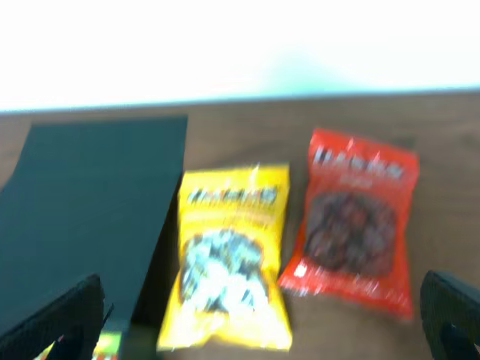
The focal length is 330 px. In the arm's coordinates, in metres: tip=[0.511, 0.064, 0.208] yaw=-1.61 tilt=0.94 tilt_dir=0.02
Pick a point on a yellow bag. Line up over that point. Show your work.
Yellow bag: pixel (225, 305)
Spot straight below the gripper: (275, 337)
Offset right in the picture ≈ -0.041 m
Offset up in the picture ≈ 0.023 m
Picture right, in the arm's axes = (cos(yaw), sin(yaw)) = (cos(-1.61), sin(-1.61)) = (-0.039, -0.999)
Picture up, in the arm's axes = (-sin(yaw), cos(yaw)) = (0.999, -0.039)
Move = offset right × picture right + offset up × picture up = -0.041 × (-0.039, -0.999) + 0.023 × (0.999, -0.039) = (0.025, 0.040) m
New position = tip + move = (0.511, 0.064) + (0.025, 0.040) = (0.536, 0.104) m
Distance to move = √(0.025² + 0.040²) = 0.047 m
Lined up before the move (within 0.02 m)? 0.047 ≥ 0.02, so no
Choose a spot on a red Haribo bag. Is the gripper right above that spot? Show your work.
Red Haribo bag: pixel (350, 264)
Spot straight below the gripper: (275, 337)
Offset right in the picture ≈ 0.065 m
Offset up in the picture ≈ 0.056 m
Picture right, in the arm's axes = (cos(yaw), sin(yaw)) = (cos(-1.61), sin(-1.61)) = (-0.039, -0.999)
Picture up, in the arm's axes = (-sin(yaw), cos(yaw)) = (0.999, -0.039)
Move = offset right × picture right + offset up × picture up = 0.065 × (-0.039, -0.999) + 0.056 × (0.999, -0.039) = (0.053, -0.067) m
New position = tip + move = (0.511, 0.064) + (0.053, -0.067) = (0.564, -0.003) m
Distance to move = √(0.053² + (-0.067)²) = 0.085 m
Lined up (within 0.02 m)? 0.085 ≥ 0.02, so no
